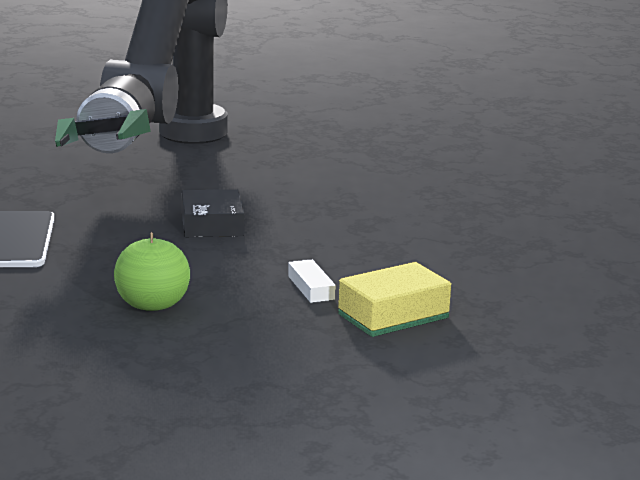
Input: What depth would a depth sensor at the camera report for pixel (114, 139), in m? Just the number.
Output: 1.56
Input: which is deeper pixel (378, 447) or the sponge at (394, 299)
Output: sponge at (394, 299)
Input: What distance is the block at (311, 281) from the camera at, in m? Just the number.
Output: 1.43
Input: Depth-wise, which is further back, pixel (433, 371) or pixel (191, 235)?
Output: pixel (191, 235)
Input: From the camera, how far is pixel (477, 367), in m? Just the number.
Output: 1.29
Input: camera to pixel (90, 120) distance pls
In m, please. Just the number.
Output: 1.55
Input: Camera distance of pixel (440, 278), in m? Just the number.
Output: 1.39
